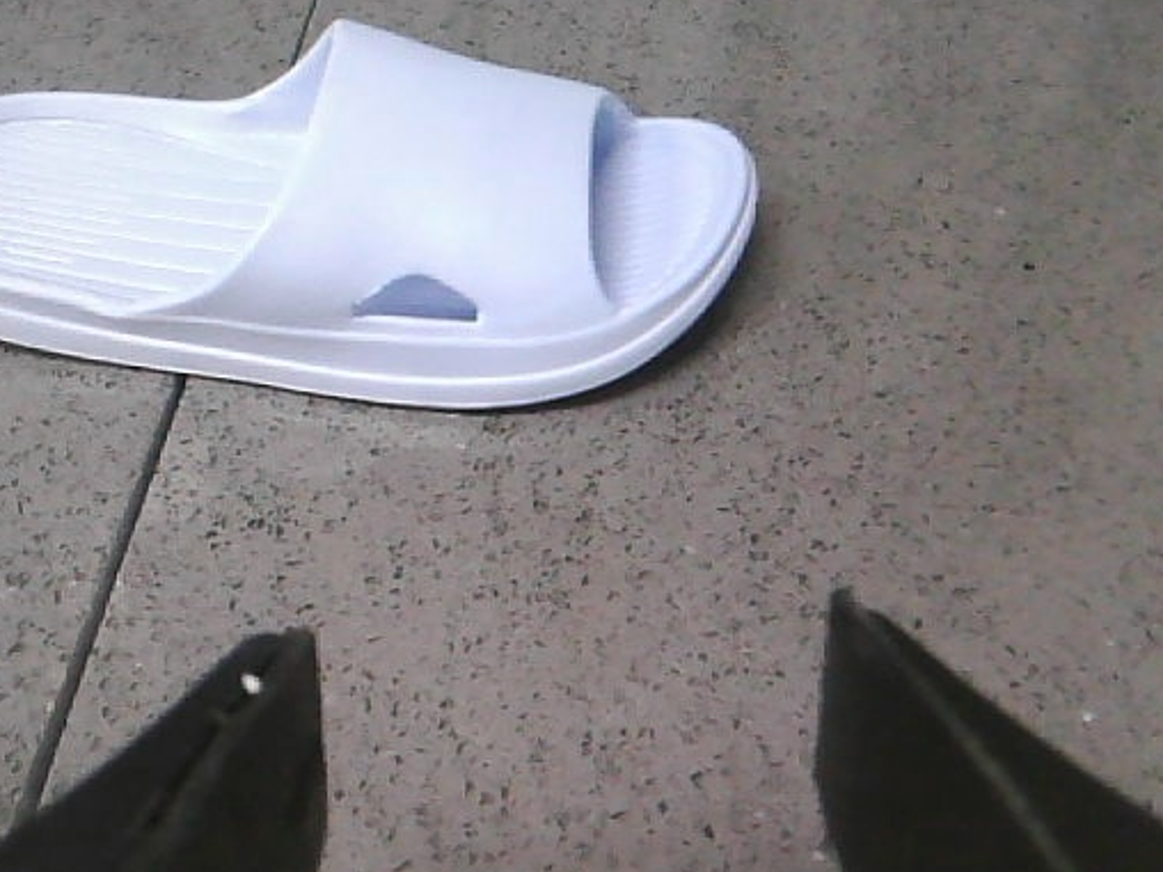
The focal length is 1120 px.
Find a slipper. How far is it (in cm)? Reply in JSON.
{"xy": [417, 225], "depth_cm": 28.0}
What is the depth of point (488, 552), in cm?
27.0
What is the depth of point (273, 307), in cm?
28.2
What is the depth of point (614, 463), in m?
0.288
